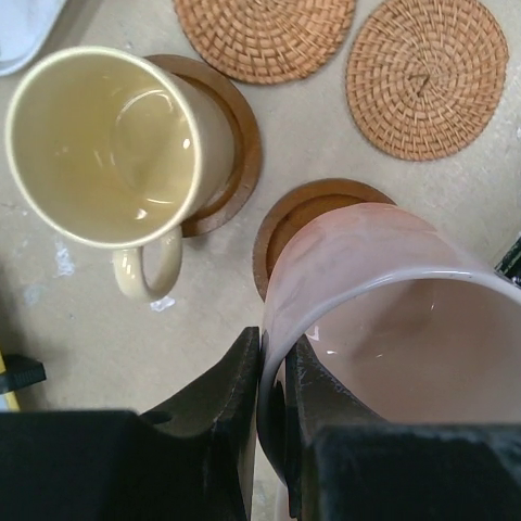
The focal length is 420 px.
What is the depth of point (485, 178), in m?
0.276
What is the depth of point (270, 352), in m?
0.114
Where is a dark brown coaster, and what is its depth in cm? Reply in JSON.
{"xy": [316, 198], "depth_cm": 27.0}
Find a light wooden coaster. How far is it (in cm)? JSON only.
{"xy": [429, 59], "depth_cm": 25.2}
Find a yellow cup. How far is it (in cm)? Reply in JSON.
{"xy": [117, 149], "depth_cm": 25.4}
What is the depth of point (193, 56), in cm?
25.4
